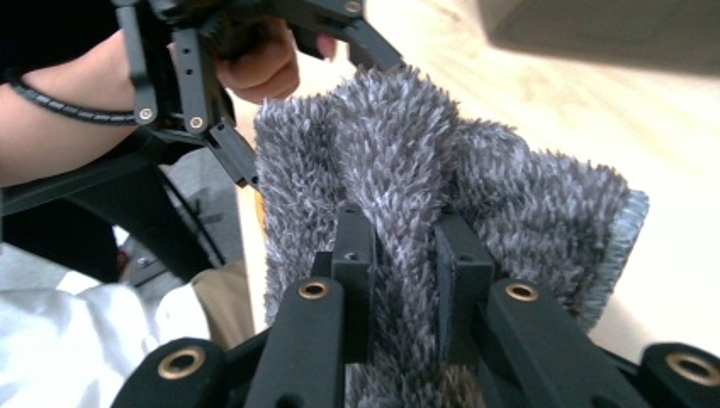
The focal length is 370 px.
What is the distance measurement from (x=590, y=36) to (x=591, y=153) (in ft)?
0.402

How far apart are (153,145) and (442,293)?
14.67 inches

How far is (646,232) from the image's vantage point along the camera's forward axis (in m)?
0.182

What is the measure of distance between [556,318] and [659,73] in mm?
261

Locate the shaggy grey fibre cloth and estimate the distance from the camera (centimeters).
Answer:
(442, 170), 9.0 centimeters

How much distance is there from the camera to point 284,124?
3.88 inches

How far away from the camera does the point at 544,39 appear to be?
29.9cm

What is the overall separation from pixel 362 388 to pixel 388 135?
0.198ft

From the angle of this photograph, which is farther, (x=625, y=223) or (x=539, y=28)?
(x=539, y=28)

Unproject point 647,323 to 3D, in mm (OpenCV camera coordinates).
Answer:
(125, 52, 159)

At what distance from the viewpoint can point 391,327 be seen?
8.5 cm

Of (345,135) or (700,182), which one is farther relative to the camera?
(700,182)

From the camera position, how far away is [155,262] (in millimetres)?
1319

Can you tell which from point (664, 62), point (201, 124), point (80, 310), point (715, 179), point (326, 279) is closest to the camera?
point (326, 279)

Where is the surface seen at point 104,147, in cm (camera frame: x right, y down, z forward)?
(-24.7, -5.5, 35.4)

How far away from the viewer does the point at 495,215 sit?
0.314 feet

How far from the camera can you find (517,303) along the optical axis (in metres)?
0.065

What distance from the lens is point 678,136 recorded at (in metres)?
0.207
